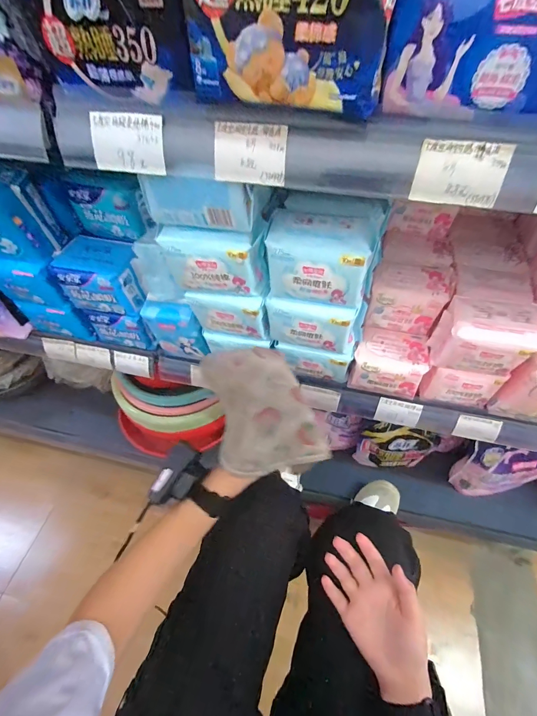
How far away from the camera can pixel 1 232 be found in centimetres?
47.0

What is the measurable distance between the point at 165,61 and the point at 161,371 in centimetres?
42.9

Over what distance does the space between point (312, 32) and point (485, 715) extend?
3.878 ft

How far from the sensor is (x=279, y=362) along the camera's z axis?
39.4 centimetres

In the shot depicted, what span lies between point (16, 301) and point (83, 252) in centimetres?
17.9

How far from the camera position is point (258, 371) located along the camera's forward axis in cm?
37.4

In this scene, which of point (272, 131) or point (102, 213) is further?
point (102, 213)

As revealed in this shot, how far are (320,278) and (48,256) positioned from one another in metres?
0.406

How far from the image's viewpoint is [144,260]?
49.1cm

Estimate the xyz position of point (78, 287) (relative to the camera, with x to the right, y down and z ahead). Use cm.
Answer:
(-28.1, -10.1, 50.6)

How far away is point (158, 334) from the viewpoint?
55.4 centimetres

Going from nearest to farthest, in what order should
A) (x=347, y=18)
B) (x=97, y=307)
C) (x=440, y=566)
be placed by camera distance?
(x=347, y=18), (x=97, y=307), (x=440, y=566)

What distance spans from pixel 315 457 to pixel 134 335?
0.391m

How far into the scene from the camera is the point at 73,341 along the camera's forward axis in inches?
24.49

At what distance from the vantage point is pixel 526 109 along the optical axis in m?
0.264

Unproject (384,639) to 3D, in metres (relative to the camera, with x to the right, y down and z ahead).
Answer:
(0.126, 0.304, 0.333)

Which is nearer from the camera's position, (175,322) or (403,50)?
(403,50)

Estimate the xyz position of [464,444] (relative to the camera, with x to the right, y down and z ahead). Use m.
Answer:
(0.521, 0.232, 0.848)

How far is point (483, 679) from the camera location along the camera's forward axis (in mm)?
696

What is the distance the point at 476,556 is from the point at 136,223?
1068 mm

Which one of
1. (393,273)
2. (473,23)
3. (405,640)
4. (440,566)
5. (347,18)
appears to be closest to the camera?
(347,18)

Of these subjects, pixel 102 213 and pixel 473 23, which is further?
pixel 102 213

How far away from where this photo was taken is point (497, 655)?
2.323 feet
